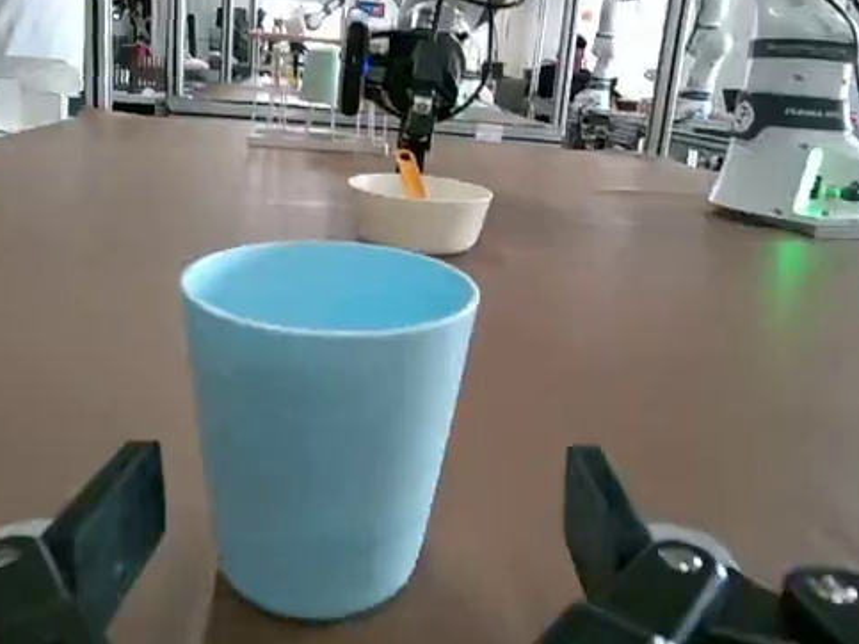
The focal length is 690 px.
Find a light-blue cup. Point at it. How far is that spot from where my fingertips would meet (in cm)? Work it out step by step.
Where the fingertips would meet: at (368, 452), depth: about 15.6 cm
Light-blue cup: at (328, 347), depth: about 14.8 cm
Ahead = object depth - fingertip depth = 14.8 - 15.6 = -0.8 cm
Right of the fingertips: about -0.8 cm
Down from the fingertips: about -2.5 cm
Total distance = sqrt(ahead^2 + right^2 + down^2) = sqrt((-0.8)^2 + (-0.8)^2 + (-2.5)^2) = 2.7 cm
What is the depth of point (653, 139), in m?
1.560
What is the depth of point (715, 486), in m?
0.255
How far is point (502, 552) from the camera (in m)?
0.210
